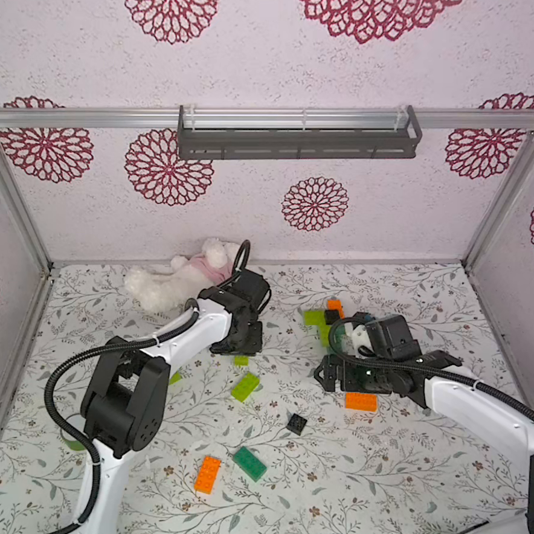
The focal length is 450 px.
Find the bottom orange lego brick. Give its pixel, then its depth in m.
(205, 479), 0.856 m
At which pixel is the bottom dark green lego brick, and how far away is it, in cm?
(252, 467), 87.1 cm
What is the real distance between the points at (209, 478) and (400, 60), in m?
0.89
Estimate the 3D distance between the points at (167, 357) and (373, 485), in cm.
52.6
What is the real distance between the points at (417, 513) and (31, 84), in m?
1.12
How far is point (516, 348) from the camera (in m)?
1.11
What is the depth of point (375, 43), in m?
0.85
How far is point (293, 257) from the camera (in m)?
1.27
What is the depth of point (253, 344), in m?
0.90
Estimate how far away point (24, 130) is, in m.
0.98
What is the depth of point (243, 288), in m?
0.81
